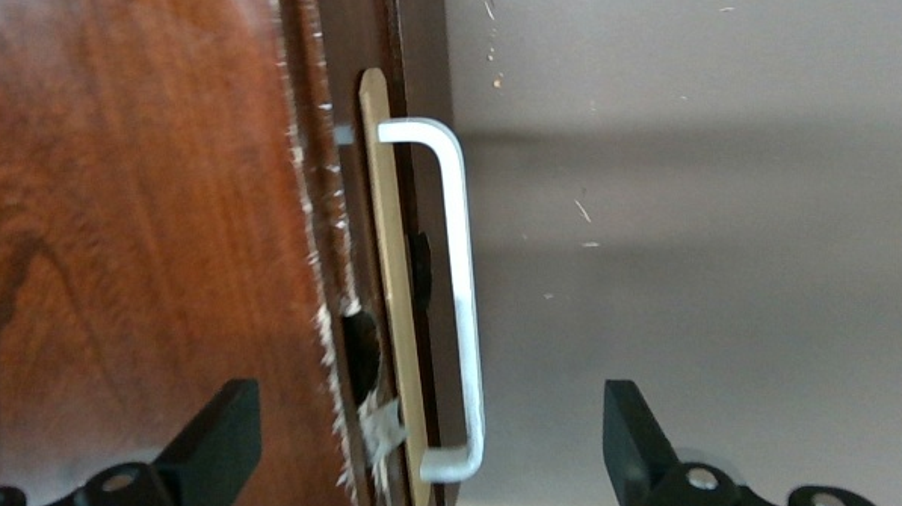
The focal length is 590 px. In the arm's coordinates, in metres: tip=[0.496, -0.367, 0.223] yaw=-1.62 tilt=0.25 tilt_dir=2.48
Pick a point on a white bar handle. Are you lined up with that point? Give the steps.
White bar handle: pixel (443, 464)
Going straight down, the gripper lands at: (471, 275)
Error right in the image ≈ -0.013 m
Error up in the image ≈ -0.094 m
Image right, in the arm's axes = (cos(yaw), sin(yaw)) = (cos(-1.62), sin(-1.62)) = (-0.049, -0.999)
Image up, in the arm's axes = (-sin(yaw), cos(yaw)) = (0.999, -0.049)
Move = error right × image right + error up × image up = -0.013 × (-0.049, -0.999) + (-0.094) × (0.999, -0.049) = (-0.093, 0.018) m
Target = tip + move = (0.496, -0.367) + (-0.093, 0.018) = (0.403, -0.349) m
Distance to move = √((-0.093)² + 0.018²) = 0.095 m
Lined up (within 0.02 m)? 0.095 ≥ 0.02, so no
